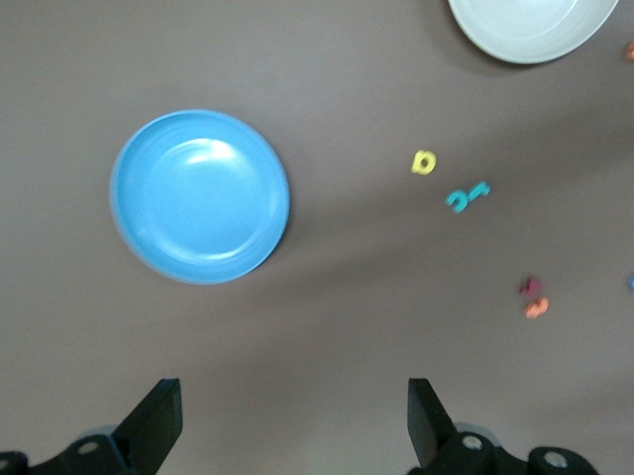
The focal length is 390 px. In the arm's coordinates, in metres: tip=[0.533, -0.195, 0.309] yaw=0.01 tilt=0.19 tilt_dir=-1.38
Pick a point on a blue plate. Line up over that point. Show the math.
Blue plate: pixel (201, 202)
Spot straight below the gripper: (301, 221)
Error right in the picture ~ -0.117 m
Error up in the picture ~ 0.028 m
Picture right, in the arm's axes = (cos(yaw), sin(yaw)) = (cos(0.01), sin(0.01)) = (1.000, 0.010)
Picture up, in the arm's axes = (-sin(yaw), cos(yaw)) = (-0.010, 1.000)
Move = error right * picture right + error up * picture up = -0.117 * (1.000, 0.010) + 0.028 * (-0.010, 1.000) = (-0.117, 0.027) m
New position = tip + move = (0.533, -0.195) + (-0.117, 0.027) = (0.416, -0.168) m
Distance to move = sqrt((-0.117)**2 + 0.027**2) = 0.120 m
Lined up before the move (within 0.02 m)? 0.120 >= 0.02, so no
